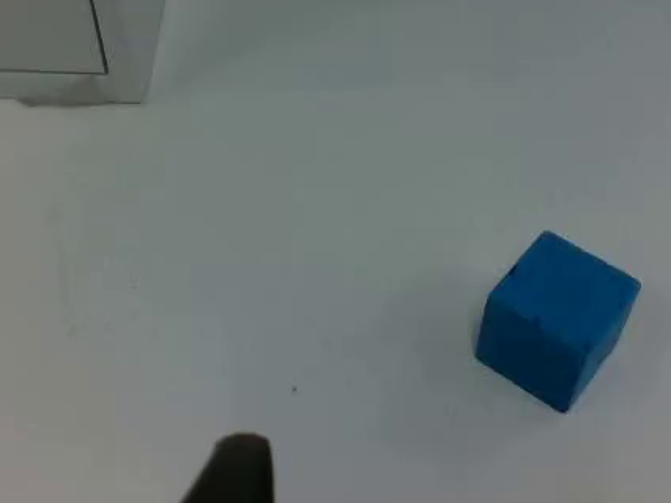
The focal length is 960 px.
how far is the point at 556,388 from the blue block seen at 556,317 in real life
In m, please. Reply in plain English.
The blue block seen at 556,317 and the point at 556,388 are 0.038 meters apart.
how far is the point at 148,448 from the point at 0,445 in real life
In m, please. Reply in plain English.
The point at 0,445 and the point at 148,448 are 0.065 meters apart.
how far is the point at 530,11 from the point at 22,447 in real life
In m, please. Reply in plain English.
The point at 22,447 and the point at 530,11 are 0.411 meters apart.
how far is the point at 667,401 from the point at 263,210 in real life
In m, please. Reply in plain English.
The point at 263,210 and the point at 667,401 are 0.220 meters apart.
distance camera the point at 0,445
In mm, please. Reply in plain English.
Relative to the camera, the point at 0,445 sits at a depth of 420 millimeters.
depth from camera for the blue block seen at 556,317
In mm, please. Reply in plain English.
Along the camera's viewing axis, the blue block seen at 556,317 is 405 millimeters out.
